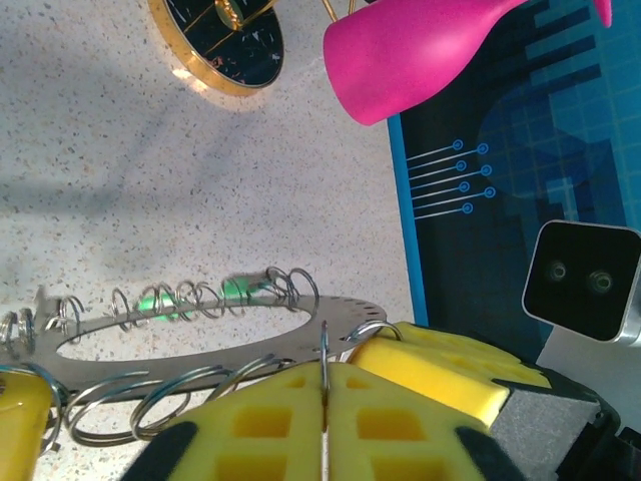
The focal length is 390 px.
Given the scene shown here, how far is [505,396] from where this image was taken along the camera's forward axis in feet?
0.32

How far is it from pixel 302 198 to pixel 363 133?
194 mm

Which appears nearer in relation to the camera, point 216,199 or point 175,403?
point 175,403

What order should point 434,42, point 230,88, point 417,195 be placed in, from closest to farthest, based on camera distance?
point 434,42
point 230,88
point 417,195

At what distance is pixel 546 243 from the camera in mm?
164

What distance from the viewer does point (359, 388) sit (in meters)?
0.08

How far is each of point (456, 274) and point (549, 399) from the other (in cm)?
58.1

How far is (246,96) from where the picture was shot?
0.41 m

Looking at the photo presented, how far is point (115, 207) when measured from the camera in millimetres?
294

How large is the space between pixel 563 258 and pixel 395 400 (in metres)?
0.12

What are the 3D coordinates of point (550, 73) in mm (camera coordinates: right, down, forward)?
(343, -248, 575)

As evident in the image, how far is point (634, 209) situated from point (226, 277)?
0.53 m

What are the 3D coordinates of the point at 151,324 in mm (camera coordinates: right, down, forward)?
(-131, 65, 301)

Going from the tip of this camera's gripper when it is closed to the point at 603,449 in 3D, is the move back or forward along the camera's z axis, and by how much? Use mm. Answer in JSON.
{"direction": "forward", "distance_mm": 27}

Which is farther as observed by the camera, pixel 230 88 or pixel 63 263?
pixel 230 88

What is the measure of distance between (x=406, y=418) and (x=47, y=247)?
27.1cm

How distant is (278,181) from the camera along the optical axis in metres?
0.44

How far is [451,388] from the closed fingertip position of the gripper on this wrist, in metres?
0.03

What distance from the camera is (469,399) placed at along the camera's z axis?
0.321 ft

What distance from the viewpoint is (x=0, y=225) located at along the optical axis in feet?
0.78

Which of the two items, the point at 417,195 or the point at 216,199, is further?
the point at 417,195

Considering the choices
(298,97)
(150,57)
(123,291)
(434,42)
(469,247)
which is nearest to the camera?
(434,42)

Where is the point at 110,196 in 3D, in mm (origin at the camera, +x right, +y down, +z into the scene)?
(-158, -32, 292)

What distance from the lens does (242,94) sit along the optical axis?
40.7cm

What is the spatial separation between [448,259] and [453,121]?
23.6cm

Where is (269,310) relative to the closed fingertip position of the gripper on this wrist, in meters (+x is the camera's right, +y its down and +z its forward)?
(-0.053, 0.037, 0.305)

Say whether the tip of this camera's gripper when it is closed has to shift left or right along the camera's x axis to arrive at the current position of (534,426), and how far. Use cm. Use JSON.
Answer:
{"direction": "right", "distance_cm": 5.6}
